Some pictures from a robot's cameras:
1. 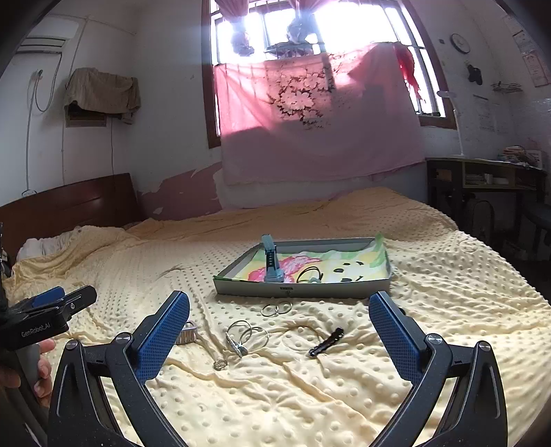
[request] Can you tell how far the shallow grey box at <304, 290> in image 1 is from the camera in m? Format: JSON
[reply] {"value_m": 0.350}
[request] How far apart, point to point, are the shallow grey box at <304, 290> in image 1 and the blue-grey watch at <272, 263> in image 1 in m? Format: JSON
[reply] {"value_m": 0.107}
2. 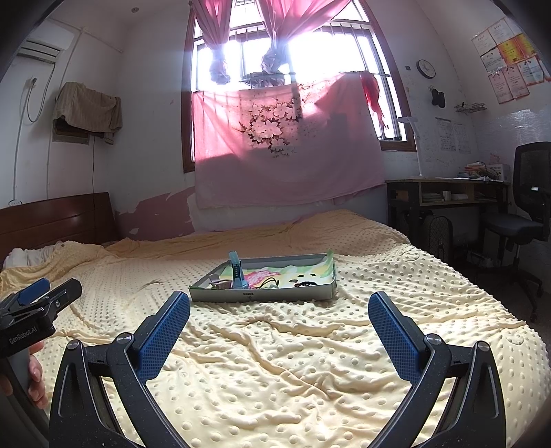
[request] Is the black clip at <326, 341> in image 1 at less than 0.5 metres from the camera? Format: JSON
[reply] {"value": true}
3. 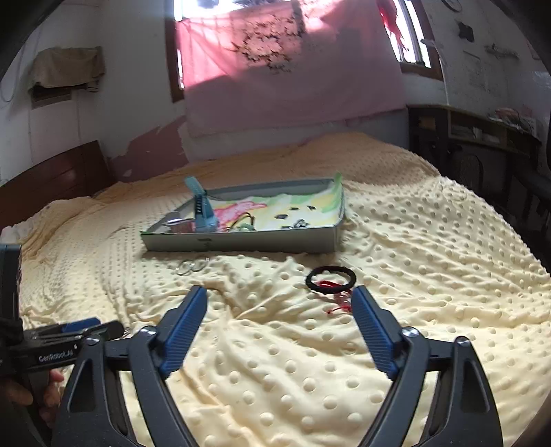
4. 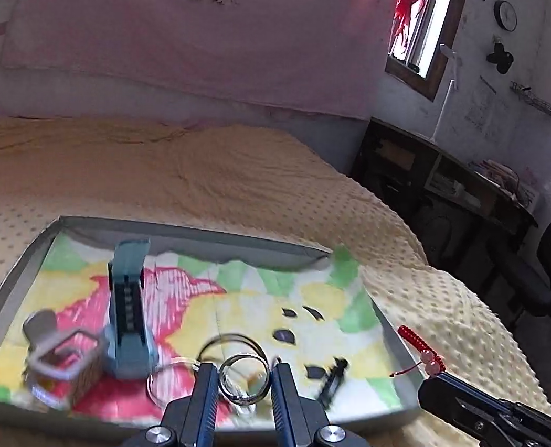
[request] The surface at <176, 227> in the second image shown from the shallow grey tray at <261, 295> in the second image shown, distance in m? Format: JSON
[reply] {"value_m": 1.363}
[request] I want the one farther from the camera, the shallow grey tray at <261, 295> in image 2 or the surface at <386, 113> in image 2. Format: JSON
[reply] {"value": "surface at <386, 113> in image 2"}
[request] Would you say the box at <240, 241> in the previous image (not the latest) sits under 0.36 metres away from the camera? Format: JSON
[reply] {"value": true}
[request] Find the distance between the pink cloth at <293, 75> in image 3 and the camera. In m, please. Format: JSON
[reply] {"value_m": 0.948}
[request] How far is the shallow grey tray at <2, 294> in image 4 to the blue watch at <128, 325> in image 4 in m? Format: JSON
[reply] {"value_m": 0.121}
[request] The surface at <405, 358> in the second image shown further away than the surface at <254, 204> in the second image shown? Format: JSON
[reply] {"value": false}
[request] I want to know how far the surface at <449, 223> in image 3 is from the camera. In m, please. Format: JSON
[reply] {"value_m": 0.239}
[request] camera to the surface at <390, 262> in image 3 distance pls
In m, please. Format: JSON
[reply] {"value_m": 0.225}
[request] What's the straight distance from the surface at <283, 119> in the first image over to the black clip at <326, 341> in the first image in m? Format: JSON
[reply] {"value_m": 1.307}
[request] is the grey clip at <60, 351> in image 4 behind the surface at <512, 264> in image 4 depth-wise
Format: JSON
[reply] {"value": false}
